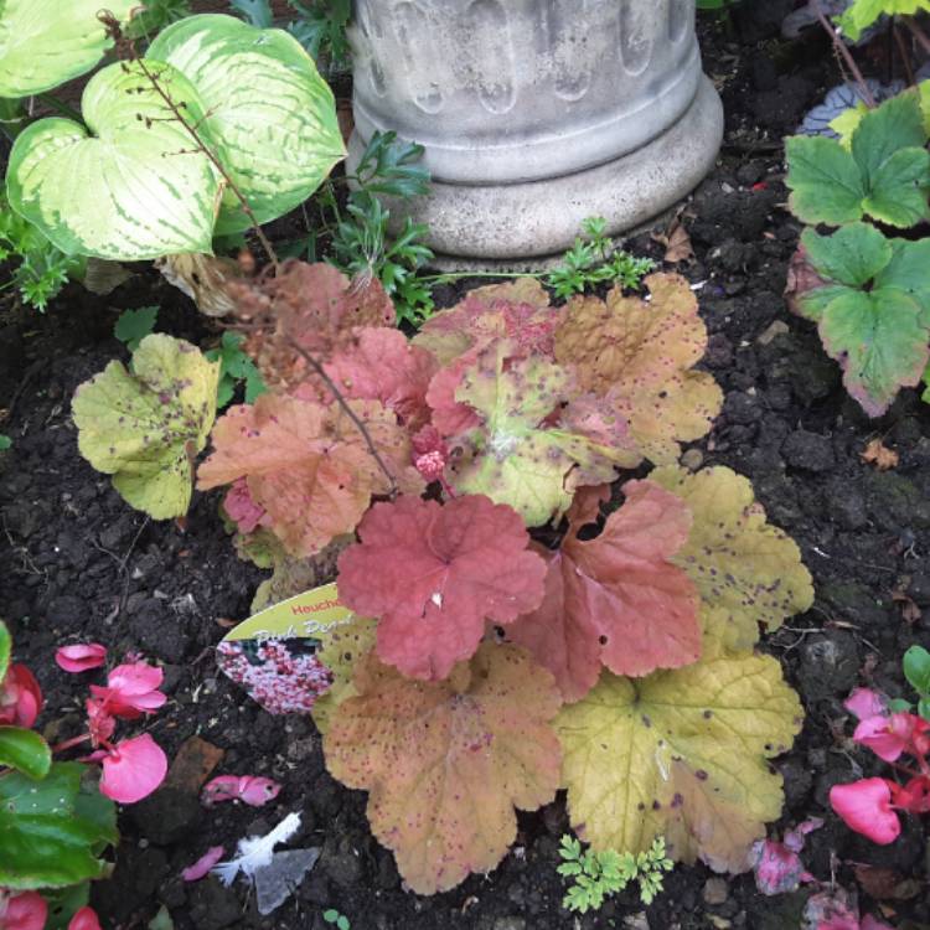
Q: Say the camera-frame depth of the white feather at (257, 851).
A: ~812 millimetres
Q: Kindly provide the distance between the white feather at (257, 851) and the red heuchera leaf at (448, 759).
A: ~128 millimetres
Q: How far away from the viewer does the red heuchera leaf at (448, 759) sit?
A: ~763 millimetres
